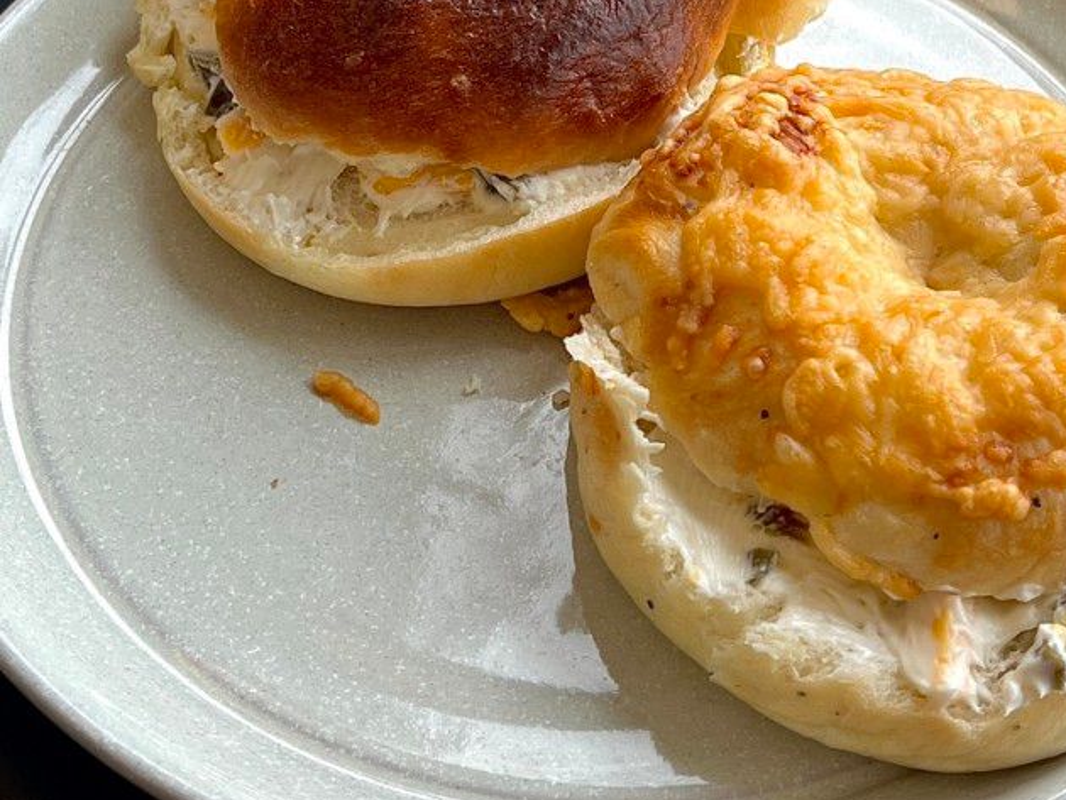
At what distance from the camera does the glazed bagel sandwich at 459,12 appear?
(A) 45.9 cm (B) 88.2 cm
A
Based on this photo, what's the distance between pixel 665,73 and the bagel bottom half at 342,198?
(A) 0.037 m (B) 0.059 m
B
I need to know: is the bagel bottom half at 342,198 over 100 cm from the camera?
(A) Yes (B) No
B
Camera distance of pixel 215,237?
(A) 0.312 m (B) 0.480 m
B
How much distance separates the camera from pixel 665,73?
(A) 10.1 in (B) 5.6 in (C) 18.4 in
C
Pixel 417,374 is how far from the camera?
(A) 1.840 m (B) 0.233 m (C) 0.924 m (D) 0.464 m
D
